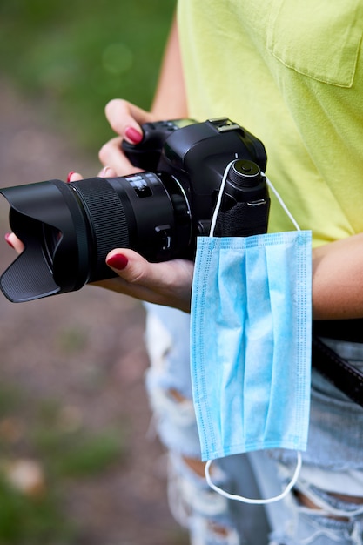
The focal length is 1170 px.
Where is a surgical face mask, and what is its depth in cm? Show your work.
Location: (251, 342)
Edge pixels: (256, 501), (269, 183)
Span in the image = √((269 − 256)² + (501 − 183)²) = 318 px
Physical span ≈ 25.4 cm
Depth = focal length × physical span / span in the image = 1170 × 25.4 / 318 = 93.5 cm
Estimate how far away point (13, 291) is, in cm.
94.4
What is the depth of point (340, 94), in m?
0.869
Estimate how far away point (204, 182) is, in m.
0.940
